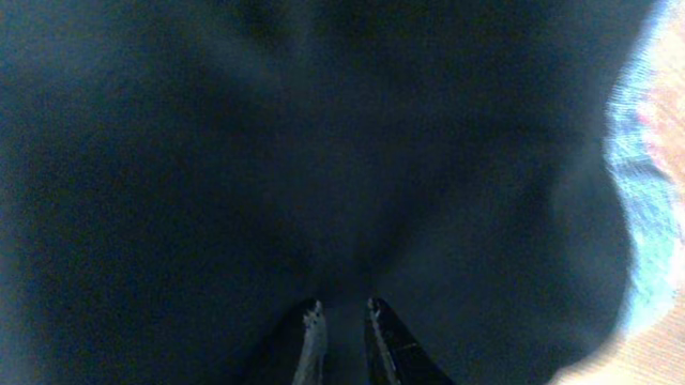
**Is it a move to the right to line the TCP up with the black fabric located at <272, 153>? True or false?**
False

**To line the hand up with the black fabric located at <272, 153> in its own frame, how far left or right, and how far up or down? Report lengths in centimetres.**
Left 2 cm and up 3 cm

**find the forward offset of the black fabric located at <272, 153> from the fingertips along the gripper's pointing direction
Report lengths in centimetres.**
4 cm

